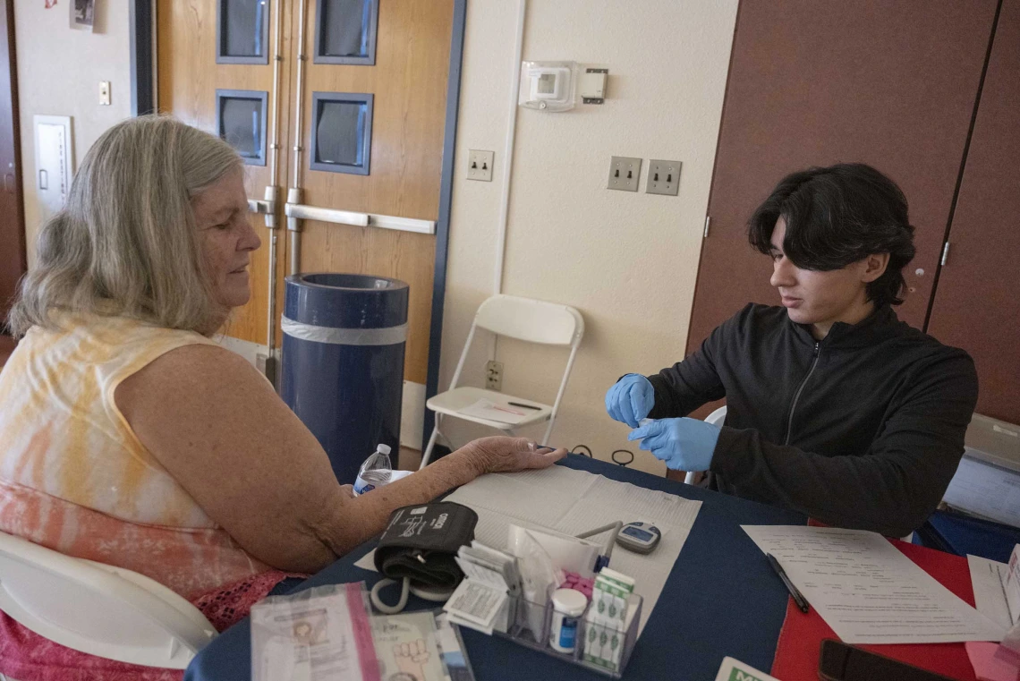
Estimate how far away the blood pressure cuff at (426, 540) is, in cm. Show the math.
Opposite edges: (379, 539), (474, 539)
Actual size: about 11.6 cm
Apparent size = 474 - 379 = 95 px
Focal length: about 670 px
Depth = focal length * actual size / apparent size = 670 * 11.6 / 95 = 81.8 cm
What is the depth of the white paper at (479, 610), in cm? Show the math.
Opposite edges: (445, 603), (497, 622)
Actual size: about 6.3 cm
Apparent size = sqrt((497 - 445)^2 + (622 - 603)^2) = 55 px
Depth = focal length * actual size / apparent size = 670 * 6.3 / 55 = 76.7 cm
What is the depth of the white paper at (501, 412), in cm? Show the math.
Opposite edges: (461, 409), (534, 418)
Actual size: about 27.6 cm
Apparent size = sqrt((534 - 461)^2 + (418 - 409)^2) = 74 px
Depth = focal length * actual size / apparent size = 670 * 27.6 / 74 = 249.9 cm
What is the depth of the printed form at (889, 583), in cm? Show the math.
Opposite edges: (742, 527), (1004, 634)
Actual size: about 40.5 cm
Apparent size = sqrt((1004 - 742)^2 + (634 - 527)^2) = 283 px
Depth = focal length * actual size / apparent size = 670 * 40.5 / 283 = 95.9 cm
